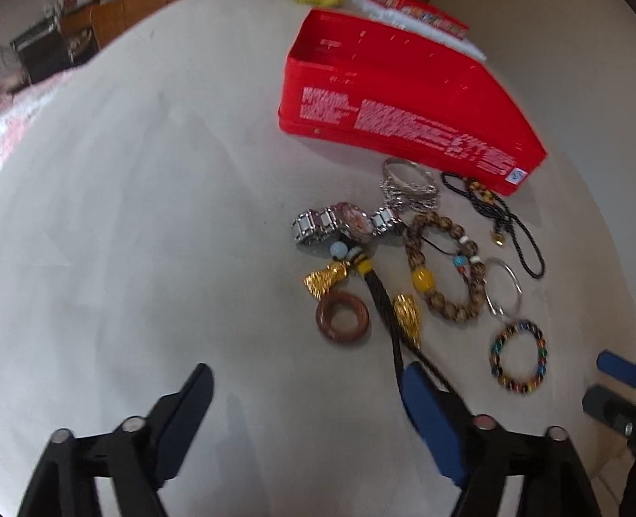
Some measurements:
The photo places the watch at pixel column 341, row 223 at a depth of 6.0 inches.
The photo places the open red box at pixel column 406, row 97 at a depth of 6.5 inches.
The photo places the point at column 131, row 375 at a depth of 4.2 inches.
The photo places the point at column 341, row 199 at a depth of 7.1 inches.
